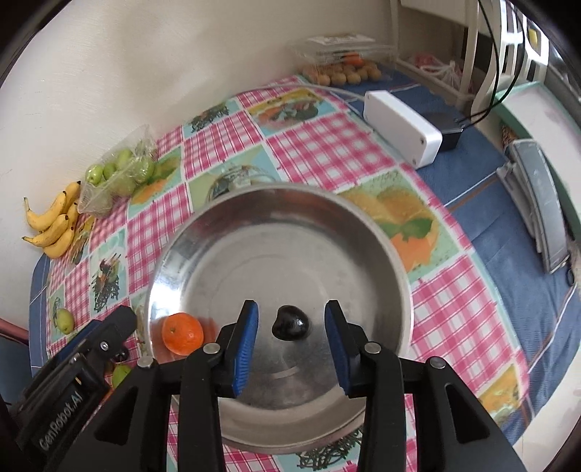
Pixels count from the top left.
Input: The steel bowl at (276, 187) is how far from the camera? No need to be exact.
Output: around 8 in
Input: Quick one: depth of the spot at (334, 373)? No need to be exact.
Output: around 6 in
Input: please estimate depth for the dark plum at (290, 323)
No need to be exact.
Output: around 6 in
Input: ok so the white box at (401, 127) and the orange at (182, 333), which one is further away from the camera in this shot
Output: the white box
Input: Would you say the spot at (440, 285) sits under 4 in away from the camera? Reply YES or NO.
Output: NO
Input: Which one is closer up, the spot at (238, 328) or the spot at (300, 87)?
Output: the spot at (238, 328)
Input: How far would I have to move to get from the orange at (182, 333) to the white box at (401, 127) in a straight line? No need to be exact.
Output: around 12 in
